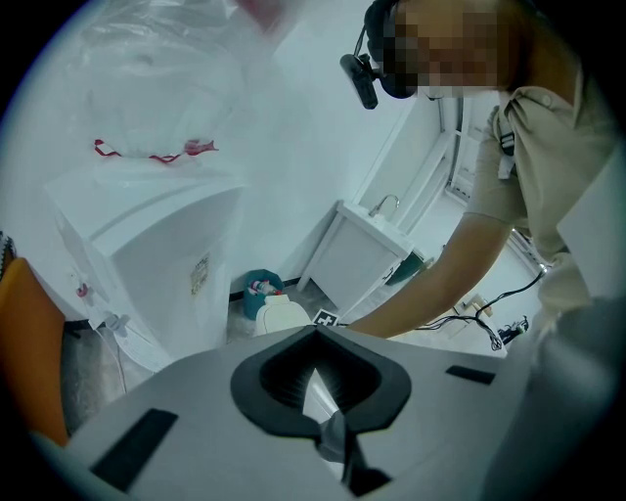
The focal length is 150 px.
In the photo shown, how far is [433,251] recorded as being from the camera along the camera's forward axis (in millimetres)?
4116

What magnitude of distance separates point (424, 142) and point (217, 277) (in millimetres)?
2405

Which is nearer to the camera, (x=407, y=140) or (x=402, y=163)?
(x=407, y=140)

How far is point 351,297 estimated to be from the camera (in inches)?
39.95

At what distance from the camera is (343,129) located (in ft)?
1.858

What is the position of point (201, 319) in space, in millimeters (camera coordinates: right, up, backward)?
(-260, -161, -272)

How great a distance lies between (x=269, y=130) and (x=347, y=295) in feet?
3.439

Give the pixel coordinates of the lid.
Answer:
(279,316)

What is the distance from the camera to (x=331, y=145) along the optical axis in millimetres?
599

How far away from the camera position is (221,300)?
0.391 metres

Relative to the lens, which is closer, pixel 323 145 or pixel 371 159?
pixel 323 145

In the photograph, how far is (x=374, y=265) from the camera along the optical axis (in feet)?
2.896

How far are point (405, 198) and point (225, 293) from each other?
2809mm

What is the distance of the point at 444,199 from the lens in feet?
11.990

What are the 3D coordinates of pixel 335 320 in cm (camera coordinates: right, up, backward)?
(5.7, -18.9, -36.9)

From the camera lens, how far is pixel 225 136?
0.348 m

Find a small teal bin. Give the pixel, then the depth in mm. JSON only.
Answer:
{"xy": [256, 287], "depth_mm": 904}

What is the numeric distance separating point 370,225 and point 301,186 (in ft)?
1.519
